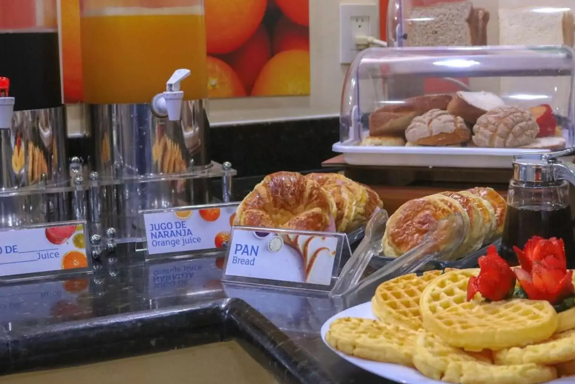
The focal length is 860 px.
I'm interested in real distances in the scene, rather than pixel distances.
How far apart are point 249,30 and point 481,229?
2.41 ft

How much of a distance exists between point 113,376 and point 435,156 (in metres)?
0.61

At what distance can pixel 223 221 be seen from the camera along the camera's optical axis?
1.29m

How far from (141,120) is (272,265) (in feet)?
1.09

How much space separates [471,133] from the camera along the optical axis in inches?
54.9

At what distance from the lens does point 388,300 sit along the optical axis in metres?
0.88

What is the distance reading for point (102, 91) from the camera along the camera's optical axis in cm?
132

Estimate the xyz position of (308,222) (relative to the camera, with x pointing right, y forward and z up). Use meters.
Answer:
(0.03, 1.17, -0.04)

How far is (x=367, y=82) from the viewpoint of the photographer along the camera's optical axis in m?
1.55

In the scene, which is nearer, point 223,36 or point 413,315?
point 413,315

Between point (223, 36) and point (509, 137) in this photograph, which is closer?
point (509, 137)

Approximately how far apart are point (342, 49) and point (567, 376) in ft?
3.88

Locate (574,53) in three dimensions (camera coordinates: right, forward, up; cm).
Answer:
(49, 145, 24)

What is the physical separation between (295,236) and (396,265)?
0.14m

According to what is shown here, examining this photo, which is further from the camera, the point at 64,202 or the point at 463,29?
the point at 463,29

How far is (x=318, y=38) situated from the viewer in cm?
180

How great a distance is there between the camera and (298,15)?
5.75 ft

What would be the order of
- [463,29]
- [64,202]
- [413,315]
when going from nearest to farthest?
1. [413,315]
2. [64,202]
3. [463,29]

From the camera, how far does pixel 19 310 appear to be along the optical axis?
1.06 metres

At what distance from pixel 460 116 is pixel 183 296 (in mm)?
574

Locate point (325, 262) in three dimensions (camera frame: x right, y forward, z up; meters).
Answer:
(0.05, 1.10, -0.09)

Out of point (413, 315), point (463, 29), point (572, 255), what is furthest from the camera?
point (463, 29)

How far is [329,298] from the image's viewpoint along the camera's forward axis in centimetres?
108
